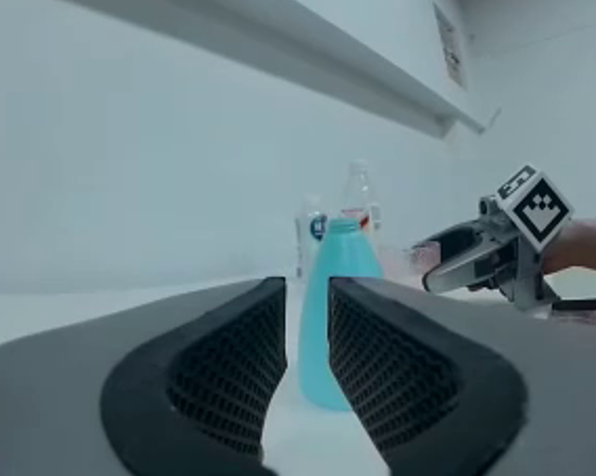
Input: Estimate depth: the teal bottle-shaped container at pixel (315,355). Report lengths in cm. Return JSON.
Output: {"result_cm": 24.4}
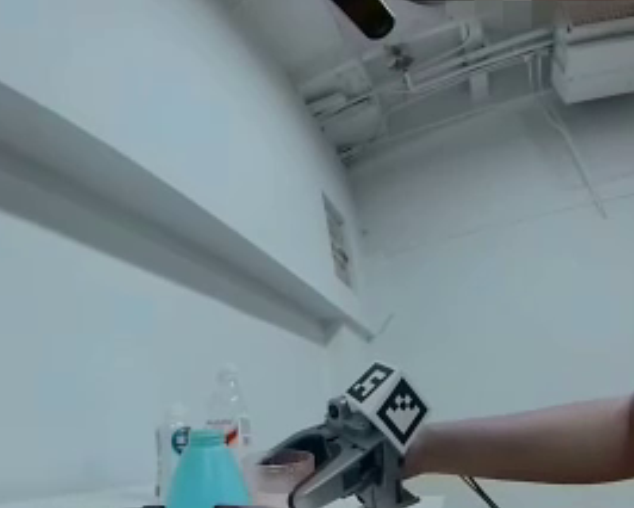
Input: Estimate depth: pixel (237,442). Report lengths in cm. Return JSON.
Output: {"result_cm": 44.5}
